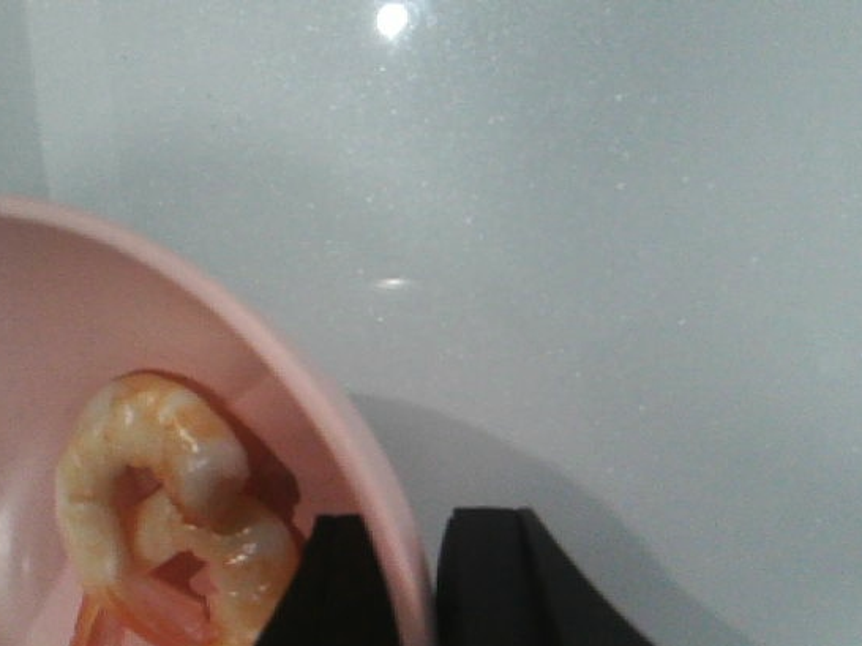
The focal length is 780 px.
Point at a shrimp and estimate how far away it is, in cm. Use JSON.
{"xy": [185, 564], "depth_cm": 15.5}
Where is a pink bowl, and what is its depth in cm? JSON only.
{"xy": [38, 300], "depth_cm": 13.4}
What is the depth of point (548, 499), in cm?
15.0
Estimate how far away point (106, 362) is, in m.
0.14
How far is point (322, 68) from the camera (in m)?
0.17
